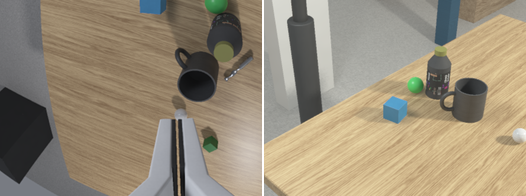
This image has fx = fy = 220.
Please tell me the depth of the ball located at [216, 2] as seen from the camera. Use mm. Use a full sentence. Measured from the camera, the ball located at [216, 2] is 331 mm away.
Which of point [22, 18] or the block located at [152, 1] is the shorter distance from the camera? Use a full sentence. Between point [22, 18] and the block located at [152, 1], the one that comes first in depth is the block located at [152, 1].
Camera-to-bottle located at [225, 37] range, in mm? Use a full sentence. Looking through the camera, the bottle located at [225, 37] is about 298 mm away.
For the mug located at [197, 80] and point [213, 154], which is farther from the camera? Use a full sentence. Between the mug located at [197, 80] and point [213, 154], the more distant from the lens is point [213, 154].
